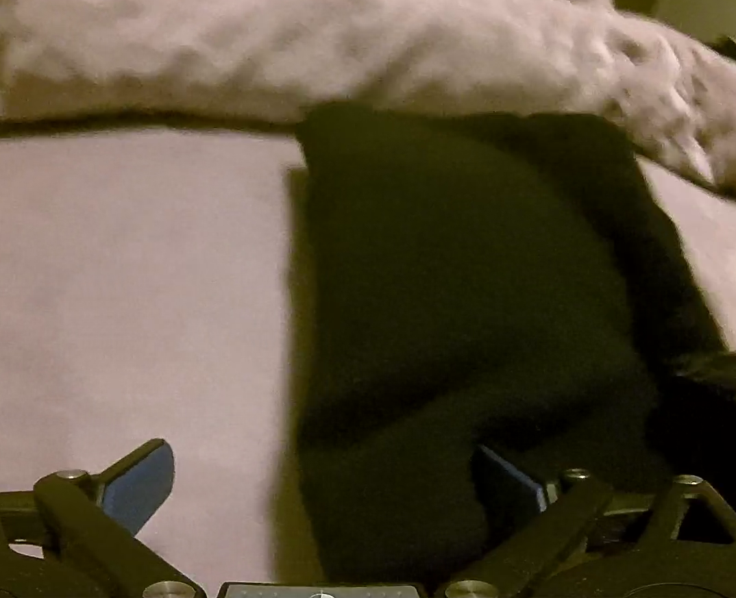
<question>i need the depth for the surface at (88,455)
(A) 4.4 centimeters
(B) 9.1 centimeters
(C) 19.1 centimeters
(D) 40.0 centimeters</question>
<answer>C</answer>
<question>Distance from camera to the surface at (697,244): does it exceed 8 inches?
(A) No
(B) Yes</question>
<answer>B</answer>
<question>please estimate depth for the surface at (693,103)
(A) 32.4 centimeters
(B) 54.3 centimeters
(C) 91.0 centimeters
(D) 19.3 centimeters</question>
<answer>B</answer>
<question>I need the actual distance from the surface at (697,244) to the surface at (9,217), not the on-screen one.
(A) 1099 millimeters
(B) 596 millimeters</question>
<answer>B</answer>
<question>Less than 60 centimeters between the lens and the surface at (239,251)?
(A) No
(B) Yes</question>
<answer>B</answer>
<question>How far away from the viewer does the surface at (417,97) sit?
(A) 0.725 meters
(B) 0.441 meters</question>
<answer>B</answer>
